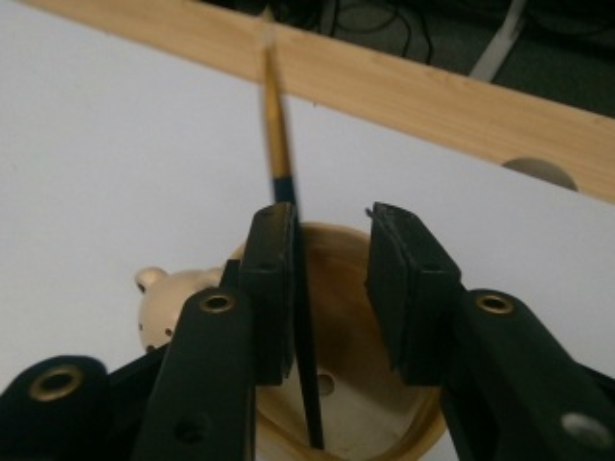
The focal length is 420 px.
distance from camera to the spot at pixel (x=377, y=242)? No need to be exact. 10 centimeters.
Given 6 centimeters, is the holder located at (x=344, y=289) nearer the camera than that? No.
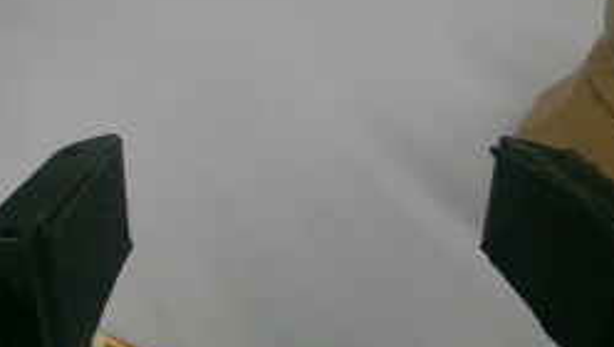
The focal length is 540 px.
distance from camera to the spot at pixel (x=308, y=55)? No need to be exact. 28 centimeters.
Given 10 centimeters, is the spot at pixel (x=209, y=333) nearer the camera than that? No.
